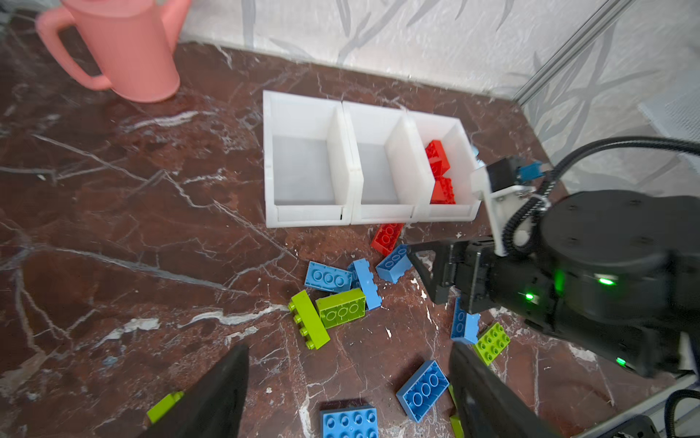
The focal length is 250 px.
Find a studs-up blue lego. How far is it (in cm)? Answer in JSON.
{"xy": [351, 422], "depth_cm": 27.6}
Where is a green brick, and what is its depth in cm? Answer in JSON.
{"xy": [312, 330], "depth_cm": 29.1}
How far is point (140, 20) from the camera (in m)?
0.305
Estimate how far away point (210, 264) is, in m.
0.315
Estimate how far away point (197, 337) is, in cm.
28.1
